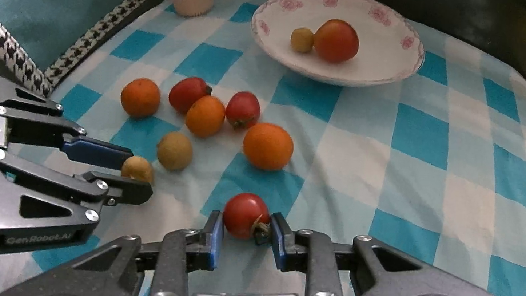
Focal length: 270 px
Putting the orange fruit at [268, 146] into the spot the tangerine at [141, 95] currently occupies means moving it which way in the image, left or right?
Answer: Left.
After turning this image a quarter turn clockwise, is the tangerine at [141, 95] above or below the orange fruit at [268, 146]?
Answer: Above.
